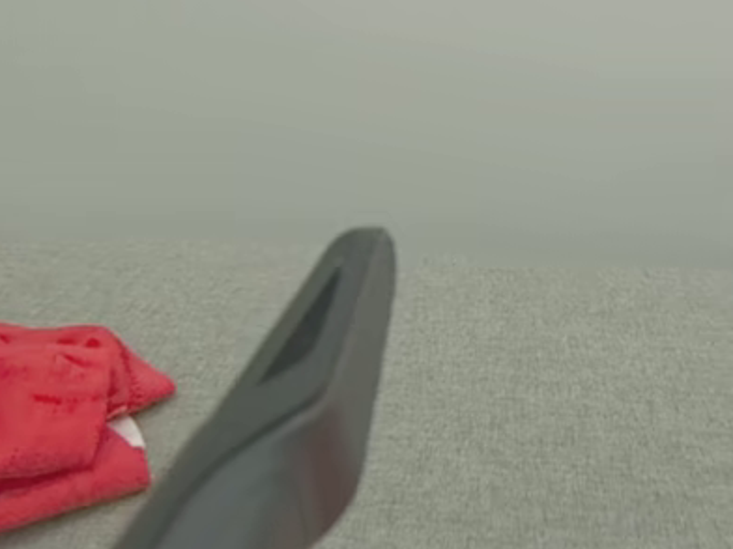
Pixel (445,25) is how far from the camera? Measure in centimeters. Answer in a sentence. The z-distance from the camera to pixel (445,25) is 63.2 centimeters.
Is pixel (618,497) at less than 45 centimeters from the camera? yes
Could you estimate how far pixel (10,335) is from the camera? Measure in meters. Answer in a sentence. Seen from the camera, pixel (10,335) lies at a depth of 0.335 meters.
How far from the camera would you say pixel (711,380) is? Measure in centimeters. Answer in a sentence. From the lens, pixel (711,380) is about 31.8 centimeters away.
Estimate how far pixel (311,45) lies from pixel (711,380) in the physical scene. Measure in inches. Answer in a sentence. The real-world distance between pixel (711,380) and pixel (311,45) is approximately 16.8 inches.
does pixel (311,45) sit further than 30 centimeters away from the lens yes
